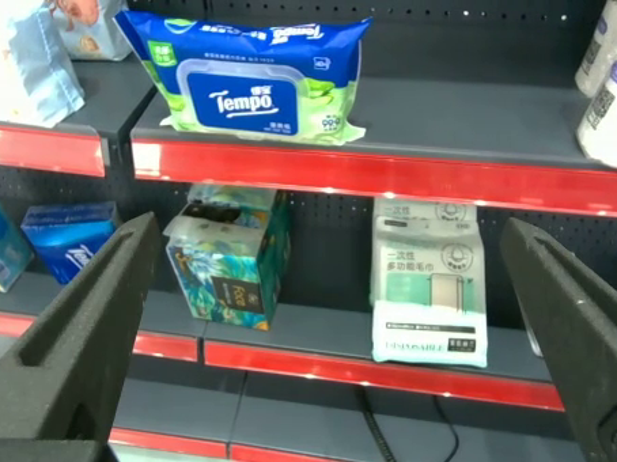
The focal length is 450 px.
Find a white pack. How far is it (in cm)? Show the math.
Pixel: (428, 252)
Edge pixels: (429, 361), (431, 220)
Apparent size = sqrt((431 - 429)^2 + (361 - 220)^2) = 141 px
Physical size: about 22.0 cm
Depth = focal length * physical size / apparent size = 450 * 22.0 / 141 = 70.2 cm
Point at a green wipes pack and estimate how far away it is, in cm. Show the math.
Pixel: (256, 83)
Edge pixels: (150, 75), (357, 82)
Apparent size = sqrt((357 - 150)^2 + (82 - 75)^2) = 207 px
Physical size: about 17.5 cm
Depth = focal length * physical size / apparent size = 450 * 17.5 / 207 = 38.0 cm
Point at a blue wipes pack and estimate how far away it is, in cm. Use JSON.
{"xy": [69, 230], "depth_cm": 67.9}
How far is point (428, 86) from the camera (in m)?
0.477
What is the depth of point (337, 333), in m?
0.704
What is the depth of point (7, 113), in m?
0.414
